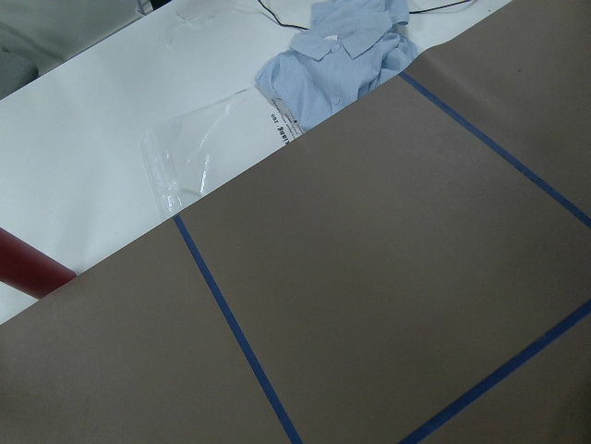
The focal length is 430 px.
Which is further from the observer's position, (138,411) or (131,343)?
(131,343)

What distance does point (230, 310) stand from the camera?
531 mm

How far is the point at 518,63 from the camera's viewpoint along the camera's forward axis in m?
0.615

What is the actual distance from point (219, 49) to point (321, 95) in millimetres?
308

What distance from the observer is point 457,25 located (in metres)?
0.823

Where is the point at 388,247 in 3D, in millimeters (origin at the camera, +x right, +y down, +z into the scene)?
(114, 29, 525)

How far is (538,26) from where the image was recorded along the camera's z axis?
640 mm

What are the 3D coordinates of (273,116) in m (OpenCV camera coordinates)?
(-0.041, -0.203, 0.808)

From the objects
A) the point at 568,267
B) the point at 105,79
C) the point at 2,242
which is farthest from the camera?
the point at 105,79

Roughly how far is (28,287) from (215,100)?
1.563ft

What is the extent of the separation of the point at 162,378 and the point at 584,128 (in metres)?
0.609

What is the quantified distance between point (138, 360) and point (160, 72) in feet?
2.170

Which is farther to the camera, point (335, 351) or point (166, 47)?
point (166, 47)

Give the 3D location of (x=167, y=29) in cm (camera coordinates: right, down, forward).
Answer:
(-30.4, -46.2, 101.7)

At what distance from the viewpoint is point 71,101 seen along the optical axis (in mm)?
965

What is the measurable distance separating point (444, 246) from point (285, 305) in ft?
0.664

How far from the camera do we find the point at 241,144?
79.2 cm

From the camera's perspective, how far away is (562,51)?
1.996 ft

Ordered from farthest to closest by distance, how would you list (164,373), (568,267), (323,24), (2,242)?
(323,24) → (2,242) → (164,373) → (568,267)

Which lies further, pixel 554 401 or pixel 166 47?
pixel 166 47

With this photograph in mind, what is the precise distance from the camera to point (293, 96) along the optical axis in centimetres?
79.3

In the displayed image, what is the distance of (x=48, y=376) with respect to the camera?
539 mm

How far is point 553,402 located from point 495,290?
0.120 metres
